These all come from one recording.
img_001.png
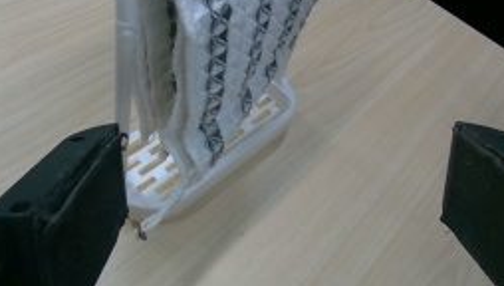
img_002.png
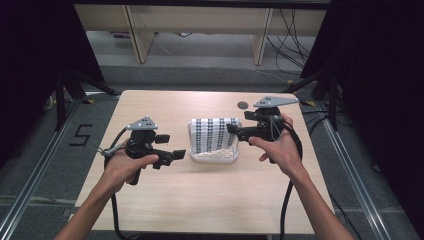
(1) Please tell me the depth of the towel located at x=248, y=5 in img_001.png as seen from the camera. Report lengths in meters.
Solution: 0.181 metres
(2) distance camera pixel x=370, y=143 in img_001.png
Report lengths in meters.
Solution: 0.371 metres
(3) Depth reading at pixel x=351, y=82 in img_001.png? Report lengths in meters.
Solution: 0.410 metres
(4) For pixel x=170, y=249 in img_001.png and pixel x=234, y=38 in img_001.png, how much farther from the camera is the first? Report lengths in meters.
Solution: 0.098 metres
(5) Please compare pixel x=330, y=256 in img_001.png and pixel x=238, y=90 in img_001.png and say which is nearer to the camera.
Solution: pixel x=238, y=90 in img_001.png
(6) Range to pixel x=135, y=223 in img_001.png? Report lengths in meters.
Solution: 0.286 metres
